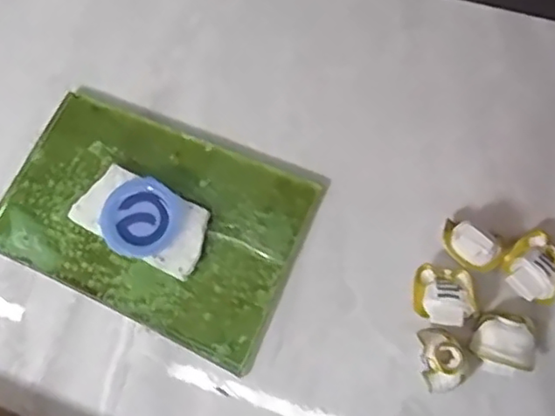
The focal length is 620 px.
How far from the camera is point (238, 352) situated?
20.6cm

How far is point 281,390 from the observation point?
0.20m

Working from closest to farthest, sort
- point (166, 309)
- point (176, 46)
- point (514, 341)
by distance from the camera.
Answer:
point (514, 341) < point (166, 309) < point (176, 46)

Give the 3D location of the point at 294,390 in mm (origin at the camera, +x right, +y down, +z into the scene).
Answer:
(5, 60, 204)

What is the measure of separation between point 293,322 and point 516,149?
3.82 inches

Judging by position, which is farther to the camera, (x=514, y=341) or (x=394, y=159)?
(x=394, y=159)

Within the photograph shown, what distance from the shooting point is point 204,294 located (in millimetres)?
212

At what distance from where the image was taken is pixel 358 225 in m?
0.21

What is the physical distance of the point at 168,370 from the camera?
210 millimetres

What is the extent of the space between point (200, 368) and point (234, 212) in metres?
0.05

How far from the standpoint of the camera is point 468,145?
215mm

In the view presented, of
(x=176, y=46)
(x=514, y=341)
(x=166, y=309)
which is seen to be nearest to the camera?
(x=514, y=341)

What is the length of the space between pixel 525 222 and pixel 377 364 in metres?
0.07

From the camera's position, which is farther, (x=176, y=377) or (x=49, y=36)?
(x=49, y=36)

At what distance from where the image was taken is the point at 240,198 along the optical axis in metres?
0.22

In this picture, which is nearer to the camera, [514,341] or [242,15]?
[514,341]

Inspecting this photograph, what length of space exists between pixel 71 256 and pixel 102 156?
37mm

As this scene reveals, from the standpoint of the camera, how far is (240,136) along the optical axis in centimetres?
22.3

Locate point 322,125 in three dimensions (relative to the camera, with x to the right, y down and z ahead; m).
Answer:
(0.016, -0.030, 0.223)

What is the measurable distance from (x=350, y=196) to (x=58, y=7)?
0.451 feet

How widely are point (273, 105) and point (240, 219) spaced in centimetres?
4.4

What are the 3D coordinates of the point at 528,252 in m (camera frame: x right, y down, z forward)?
(0.080, 0.014, 0.198)

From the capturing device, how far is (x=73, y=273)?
21.8 centimetres
